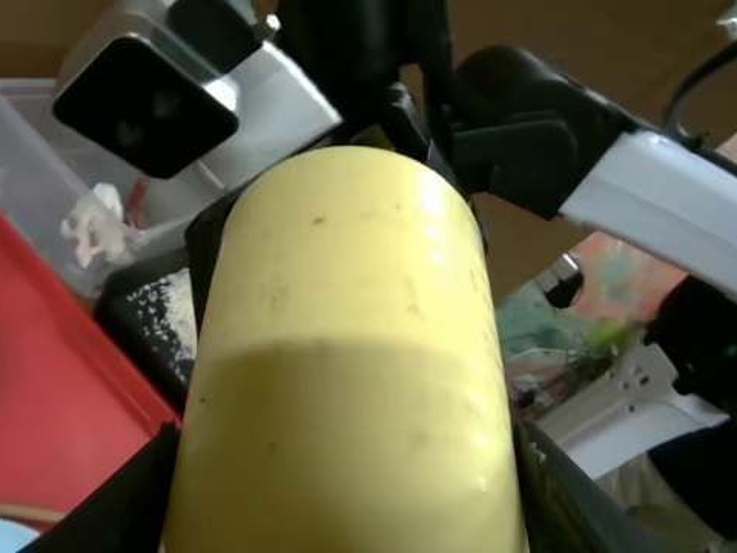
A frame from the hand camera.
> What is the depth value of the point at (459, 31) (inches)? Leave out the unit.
30.4
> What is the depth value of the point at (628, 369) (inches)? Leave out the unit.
15.2
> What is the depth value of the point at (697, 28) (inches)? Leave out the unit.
27.5
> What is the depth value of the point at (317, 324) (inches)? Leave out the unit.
3.1
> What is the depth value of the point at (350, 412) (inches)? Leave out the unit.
2.8
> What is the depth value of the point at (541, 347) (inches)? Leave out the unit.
100.4
